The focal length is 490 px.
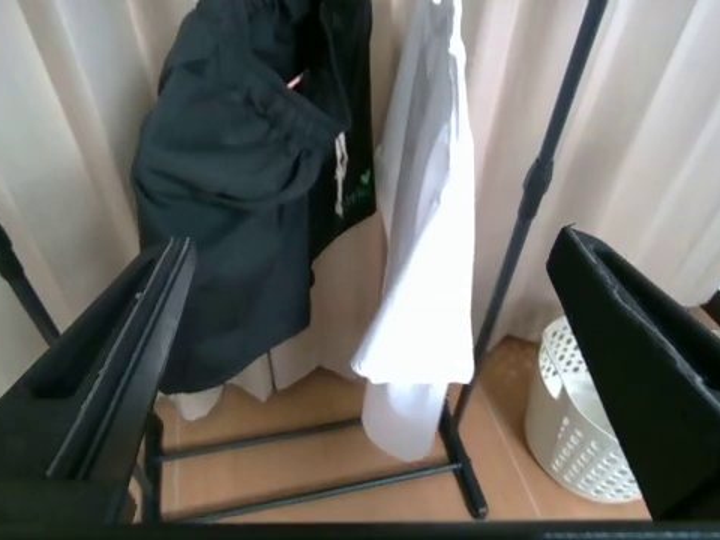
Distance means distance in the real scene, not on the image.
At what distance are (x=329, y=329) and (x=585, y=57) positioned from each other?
2.797 ft

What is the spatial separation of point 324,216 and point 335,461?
2.560ft

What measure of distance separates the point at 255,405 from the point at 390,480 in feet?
1.36

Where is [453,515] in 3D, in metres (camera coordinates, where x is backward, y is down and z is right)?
(-1.123, 0.565, 0.214)

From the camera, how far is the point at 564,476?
113.0cm

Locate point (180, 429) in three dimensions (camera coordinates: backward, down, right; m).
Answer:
(-1.263, 0.425, -0.479)

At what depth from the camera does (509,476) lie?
1.19 meters

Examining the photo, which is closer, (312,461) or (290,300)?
(290,300)

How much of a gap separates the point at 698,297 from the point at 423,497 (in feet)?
3.23

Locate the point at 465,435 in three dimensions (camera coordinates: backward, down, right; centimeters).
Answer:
(-126.3, 42.7, 27.0)

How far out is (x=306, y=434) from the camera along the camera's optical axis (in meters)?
1.26

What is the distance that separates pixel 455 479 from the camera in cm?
118.8

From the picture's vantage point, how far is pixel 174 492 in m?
1.15

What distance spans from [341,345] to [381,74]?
31.54 inches

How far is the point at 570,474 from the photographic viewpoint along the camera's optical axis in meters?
1.11

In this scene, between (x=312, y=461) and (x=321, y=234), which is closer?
(x=321, y=234)

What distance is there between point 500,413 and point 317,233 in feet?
2.89

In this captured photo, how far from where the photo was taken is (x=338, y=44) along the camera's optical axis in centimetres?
51.7

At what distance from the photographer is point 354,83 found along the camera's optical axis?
57.0 centimetres

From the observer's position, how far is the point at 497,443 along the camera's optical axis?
125.0 cm
